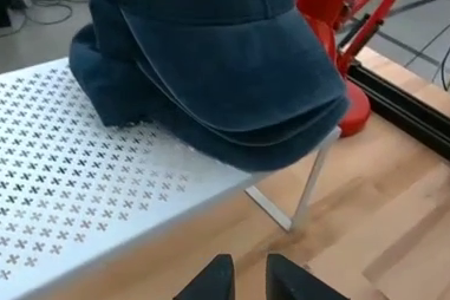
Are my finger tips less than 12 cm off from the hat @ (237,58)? nope
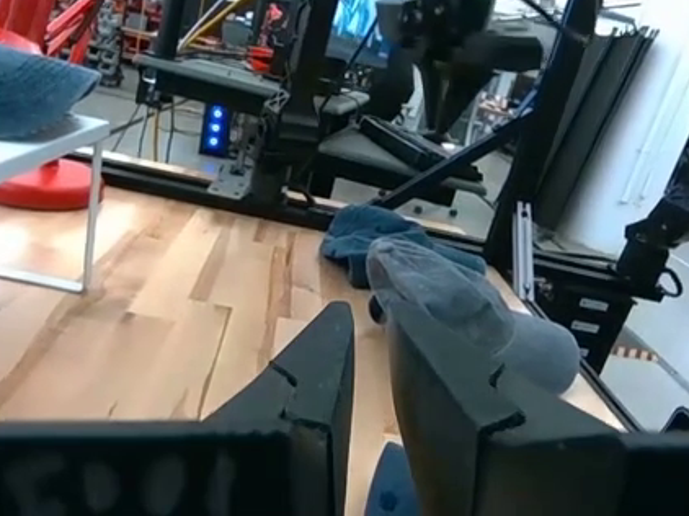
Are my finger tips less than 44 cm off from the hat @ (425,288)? yep
